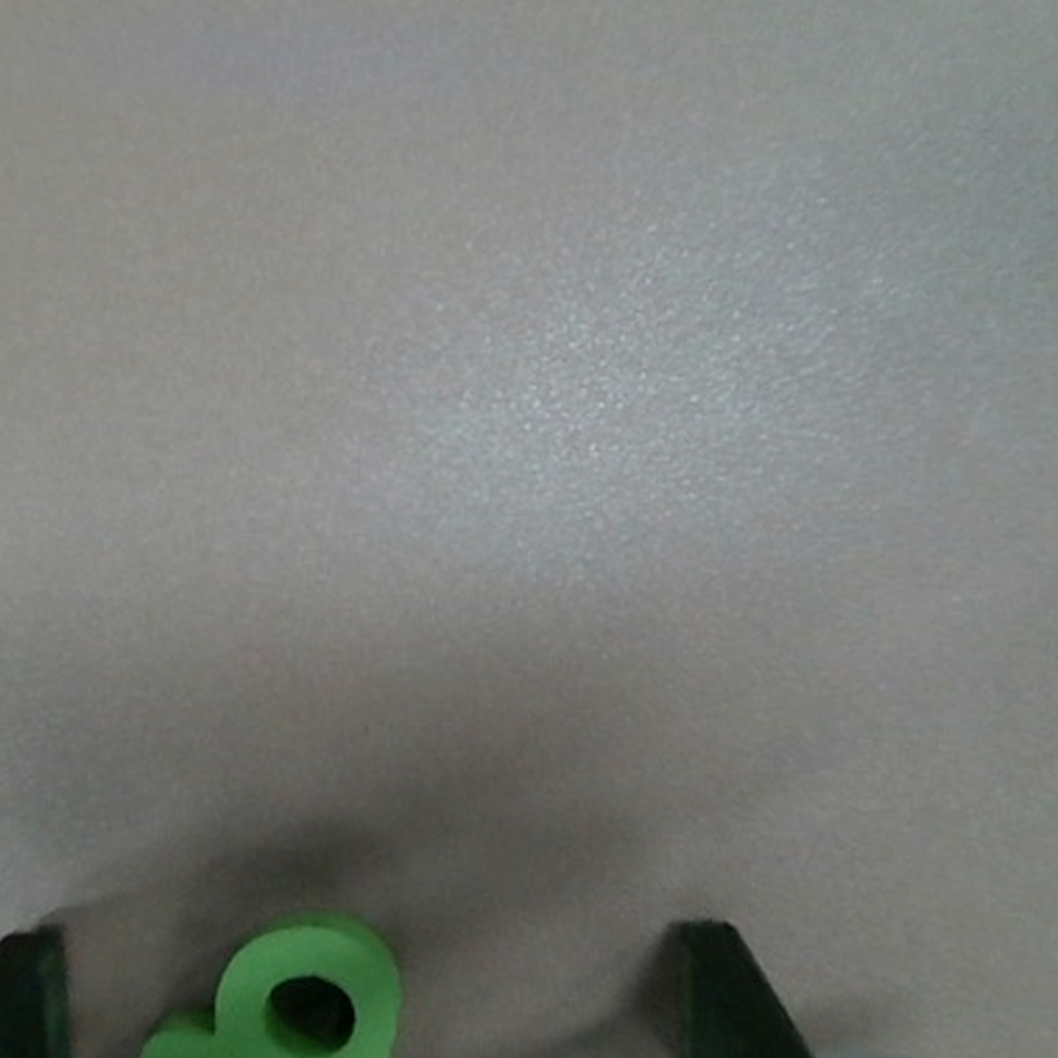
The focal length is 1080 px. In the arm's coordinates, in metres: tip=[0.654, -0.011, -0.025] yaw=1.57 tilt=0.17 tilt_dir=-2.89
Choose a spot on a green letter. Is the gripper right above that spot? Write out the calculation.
Green letter: at (288, 1017)
Going straight down, the gripper lands at: (374, 944)
Gap right in the picture ≈ -0.010 m
Gap up in the picture ≈ -0.005 m
Picture right, in the arm's axes = (cos(yaw), sin(yaw)) = (cos(1.57), sin(1.57)) = (0.001, 1.000)
Picture up, in the arm's axes = (-sin(yaw), cos(yaw)) = (-1.000, 0.001)
Move = gap right * picture right + gap up * picture up = -0.010 * (0.001, 1.000) + (-0.005) * (-1.000, 0.001) = (0.005, -0.010) m
New position = tip + move = (0.654, -0.011) + (0.005, -0.010) = (0.659, -0.021) m
Distance to move = sqrt(0.005^2 + (-0.010)^2) = 0.011 m
Lined up (within 0.02 m)? 0.011 < 0.02, so yes
